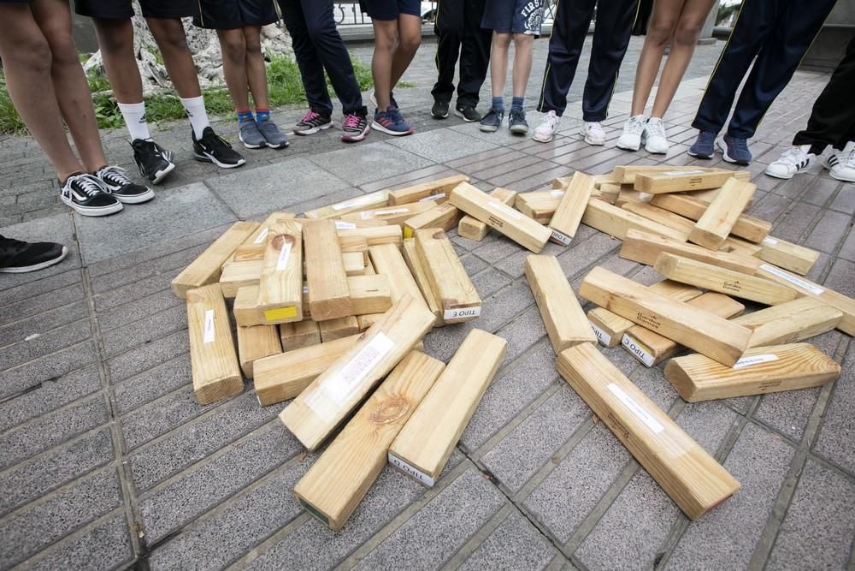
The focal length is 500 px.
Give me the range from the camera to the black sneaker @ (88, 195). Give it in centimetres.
About 156.9 cm.
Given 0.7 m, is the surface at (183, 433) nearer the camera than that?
No.
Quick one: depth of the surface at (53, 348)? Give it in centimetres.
About 107.9 cm.
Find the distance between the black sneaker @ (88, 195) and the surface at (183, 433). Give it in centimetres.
About 105.4 cm.
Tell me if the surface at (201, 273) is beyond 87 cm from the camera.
Yes.
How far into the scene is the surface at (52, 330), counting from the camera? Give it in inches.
About 44.3 in.
